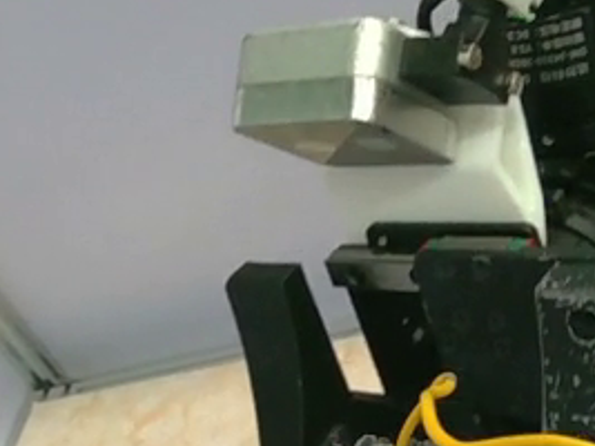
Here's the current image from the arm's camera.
What is the distance between the camera and the surface at (335, 175) (inches)? Roughly is fine. Just the number. Answer: 10
Which is the closer of the two, the surface at (353, 125) or the surface at (391, 226)? Answer: surface at (353, 125)
Camera-to-surface at (150, 45) range (inches)? Roughly is fine. Just the number. Answer: 35
How far are the surface at (150, 45) and the surface at (562, 139) from each other (inches)? Roughly is fine. Just the number. Answer: 26
Which is nearer to the camera, would you say: the surface at (551, 99) or the surface at (101, 413)? Answer: surface at (551, 99)
What is the depth value of the surface at (562, 139) (inches)? Roughly is fine. Just the number. Answer: 11
need distance the surface at (353, 125) to the surface at (101, 413)
Use inches. Roughly is fine. Just the number. Answer: 35
